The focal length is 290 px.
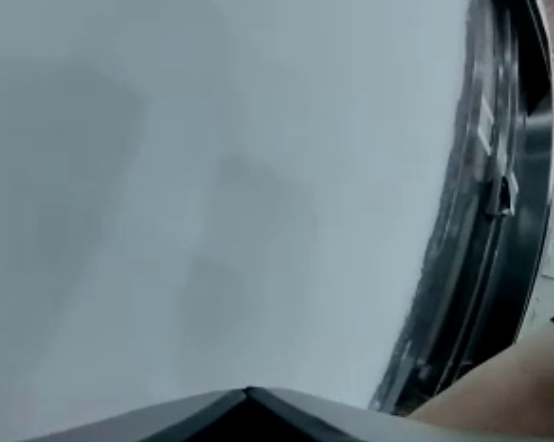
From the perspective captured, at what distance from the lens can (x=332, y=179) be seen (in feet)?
1.382

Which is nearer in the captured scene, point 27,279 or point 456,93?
point 27,279

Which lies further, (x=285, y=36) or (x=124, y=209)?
(x=285, y=36)

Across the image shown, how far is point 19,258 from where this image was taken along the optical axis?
0.209m

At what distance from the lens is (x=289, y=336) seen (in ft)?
1.327

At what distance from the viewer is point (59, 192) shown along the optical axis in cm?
22.8

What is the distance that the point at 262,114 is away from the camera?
0.344 metres

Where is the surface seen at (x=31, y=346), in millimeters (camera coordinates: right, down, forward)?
(-246, 125, 216)

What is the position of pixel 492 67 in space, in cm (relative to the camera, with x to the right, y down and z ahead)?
(123.5, -88.2, 135.9)

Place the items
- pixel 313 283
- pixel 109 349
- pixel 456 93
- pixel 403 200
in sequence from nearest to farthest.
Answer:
pixel 109 349
pixel 313 283
pixel 403 200
pixel 456 93

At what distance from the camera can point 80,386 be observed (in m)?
0.245

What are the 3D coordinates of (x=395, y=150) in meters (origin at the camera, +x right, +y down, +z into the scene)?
(0.216, -0.129, 0.507)

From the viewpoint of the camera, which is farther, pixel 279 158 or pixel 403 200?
pixel 403 200

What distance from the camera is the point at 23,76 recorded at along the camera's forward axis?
0.195 m

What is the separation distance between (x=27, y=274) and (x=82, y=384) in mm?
136

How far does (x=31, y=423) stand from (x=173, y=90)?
405 millimetres

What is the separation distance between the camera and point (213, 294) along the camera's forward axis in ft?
1.080

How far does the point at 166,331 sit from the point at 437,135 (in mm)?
652

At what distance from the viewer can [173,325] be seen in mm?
303

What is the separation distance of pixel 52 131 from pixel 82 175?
0.167 feet

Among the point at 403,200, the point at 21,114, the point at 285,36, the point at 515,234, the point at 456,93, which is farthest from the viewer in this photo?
the point at 515,234

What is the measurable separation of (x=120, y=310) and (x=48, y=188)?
143 mm

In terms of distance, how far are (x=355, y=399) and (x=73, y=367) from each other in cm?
53.5
